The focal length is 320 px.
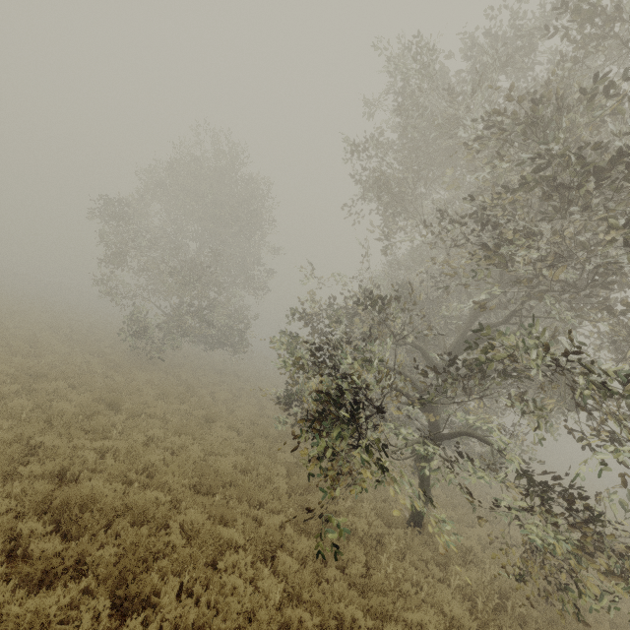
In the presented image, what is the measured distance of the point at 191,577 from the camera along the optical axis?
5.48 m

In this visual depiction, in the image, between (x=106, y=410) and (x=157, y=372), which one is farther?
(x=157, y=372)

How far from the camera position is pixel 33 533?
527cm

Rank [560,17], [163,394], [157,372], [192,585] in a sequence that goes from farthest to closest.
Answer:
[157,372]
[163,394]
[560,17]
[192,585]

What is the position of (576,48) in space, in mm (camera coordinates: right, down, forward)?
(4933, -5026, 5945)

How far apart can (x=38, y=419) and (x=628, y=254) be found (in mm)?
13953

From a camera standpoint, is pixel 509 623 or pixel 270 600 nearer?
pixel 270 600

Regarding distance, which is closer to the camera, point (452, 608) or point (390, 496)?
point (452, 608)

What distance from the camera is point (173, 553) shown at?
6.11 meters

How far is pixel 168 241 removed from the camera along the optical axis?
2509cm

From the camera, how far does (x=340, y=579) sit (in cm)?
683

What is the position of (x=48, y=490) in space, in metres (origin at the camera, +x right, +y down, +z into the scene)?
(-5.09, 3.36, 6.02)

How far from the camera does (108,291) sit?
885 inches

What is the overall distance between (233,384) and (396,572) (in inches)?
650

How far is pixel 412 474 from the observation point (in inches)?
603

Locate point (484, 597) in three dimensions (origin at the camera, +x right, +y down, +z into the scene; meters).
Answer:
(3.85, 6.39, 7.13)

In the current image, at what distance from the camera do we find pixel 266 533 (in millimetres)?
7215

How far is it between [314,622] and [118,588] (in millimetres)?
3179

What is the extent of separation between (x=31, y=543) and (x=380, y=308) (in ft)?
25.6

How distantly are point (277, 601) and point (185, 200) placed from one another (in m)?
22.2

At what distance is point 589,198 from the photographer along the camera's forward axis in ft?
17.0

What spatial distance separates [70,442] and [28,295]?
30.5 metres

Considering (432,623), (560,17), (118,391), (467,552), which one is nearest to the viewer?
(432,623)
